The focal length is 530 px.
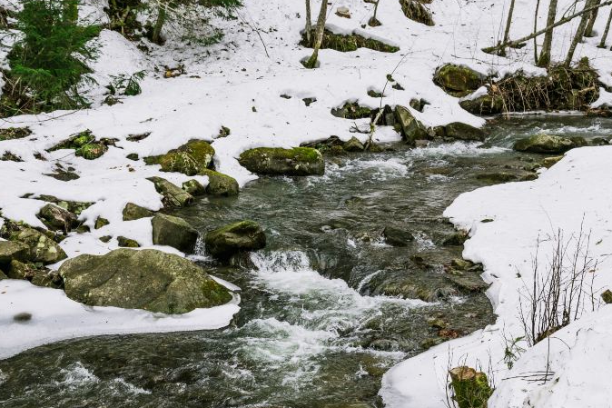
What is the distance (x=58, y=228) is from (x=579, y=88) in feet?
54.5

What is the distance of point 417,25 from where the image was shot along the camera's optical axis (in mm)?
22256

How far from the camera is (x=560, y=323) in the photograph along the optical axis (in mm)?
4056

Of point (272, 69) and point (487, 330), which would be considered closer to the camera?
point (487, 330)

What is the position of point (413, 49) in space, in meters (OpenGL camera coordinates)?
(4.11, 5.89, -19.94)

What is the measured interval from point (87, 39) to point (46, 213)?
4823mm

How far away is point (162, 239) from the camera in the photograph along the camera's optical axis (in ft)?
25.8

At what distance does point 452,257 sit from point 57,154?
7.84m

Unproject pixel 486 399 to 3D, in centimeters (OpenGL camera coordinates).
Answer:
(125, -135, -361)

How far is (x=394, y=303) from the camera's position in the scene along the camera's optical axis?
649cm

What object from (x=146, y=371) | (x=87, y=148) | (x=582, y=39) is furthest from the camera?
(x=582, y=39)

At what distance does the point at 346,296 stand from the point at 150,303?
94.8 inches

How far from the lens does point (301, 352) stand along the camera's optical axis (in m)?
5.60

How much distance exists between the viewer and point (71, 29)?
1072 centimetres

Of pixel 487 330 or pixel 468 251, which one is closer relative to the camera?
pixel 487 330

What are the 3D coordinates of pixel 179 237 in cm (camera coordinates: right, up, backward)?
(-187, -50, -788)

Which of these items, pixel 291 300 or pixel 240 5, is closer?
pixel 291 300

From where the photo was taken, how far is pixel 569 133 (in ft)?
46.1

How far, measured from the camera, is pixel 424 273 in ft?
23.0

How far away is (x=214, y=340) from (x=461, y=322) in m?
2.76

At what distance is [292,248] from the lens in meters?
7.95

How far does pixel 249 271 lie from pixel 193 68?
1154cm

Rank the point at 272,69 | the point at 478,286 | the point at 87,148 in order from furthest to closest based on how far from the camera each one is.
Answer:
the point at 272,69 → the point at 87,148 → the point at 478,286
